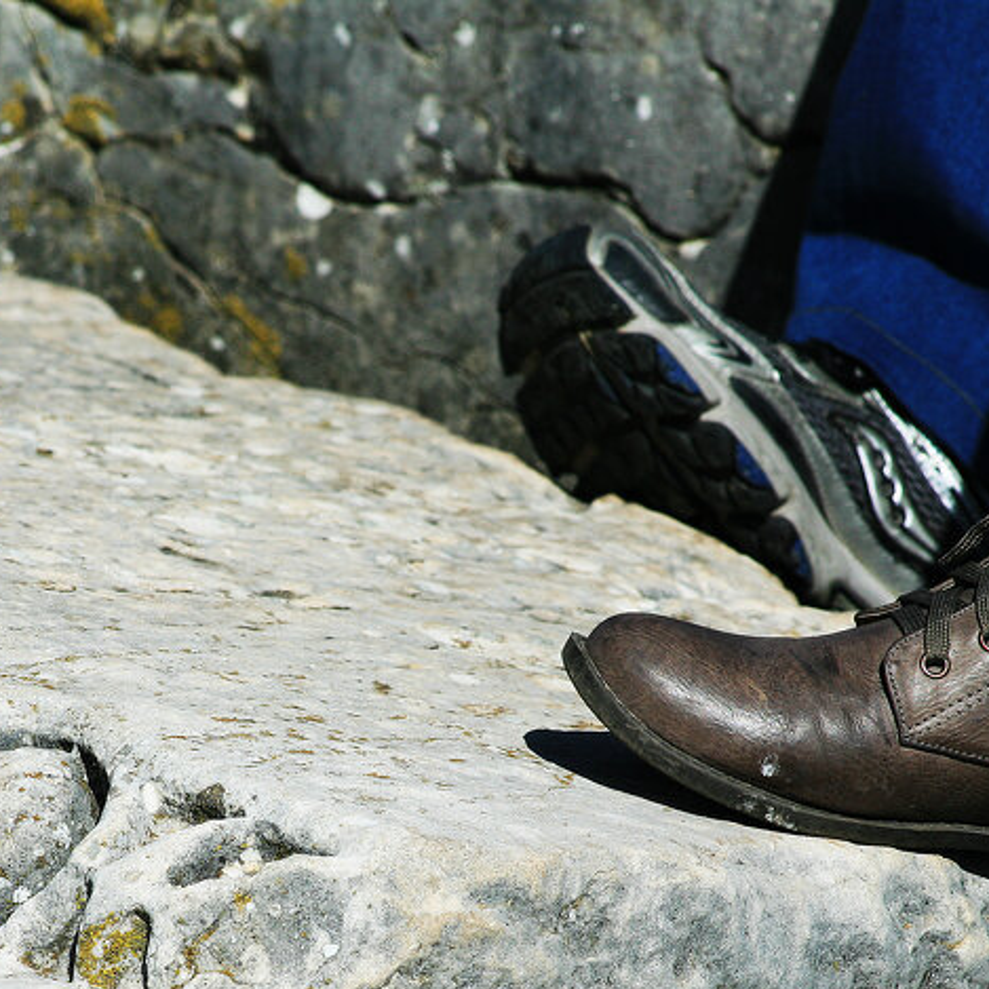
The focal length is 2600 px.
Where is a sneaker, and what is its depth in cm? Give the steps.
Position in the image: (724, 420)
Edges: (500, 294), (935, 553)
Span in pixels = sqrt((935 - 500)^2 + (553 - 294)^2) = 506 px
Physical span: about 22.1 cm
Distance from the camera = focal length * physical span / span in pixels = 2600 * 22.1 / 506 = 113.6 cm
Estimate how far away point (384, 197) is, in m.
1.42
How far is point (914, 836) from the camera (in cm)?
82.4
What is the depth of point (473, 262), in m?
1.41
